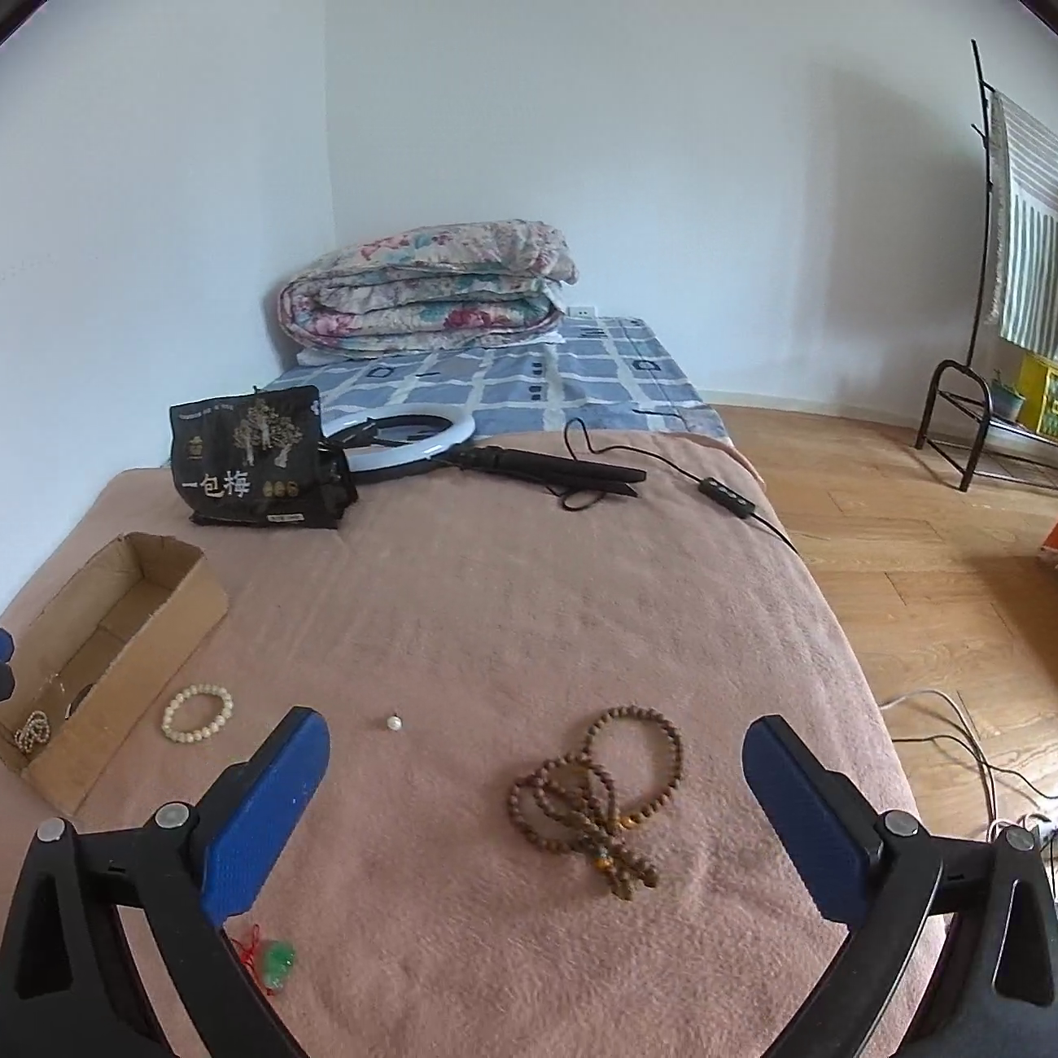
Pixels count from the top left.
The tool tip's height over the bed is 16 centimeters.
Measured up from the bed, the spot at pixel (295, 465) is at 7 centimeters.
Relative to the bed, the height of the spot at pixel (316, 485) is 5 centimeters.
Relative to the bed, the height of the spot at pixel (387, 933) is 0 centimeters.
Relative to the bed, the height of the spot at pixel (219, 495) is 4 centimeters.
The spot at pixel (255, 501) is 4 centimeters above the bed.
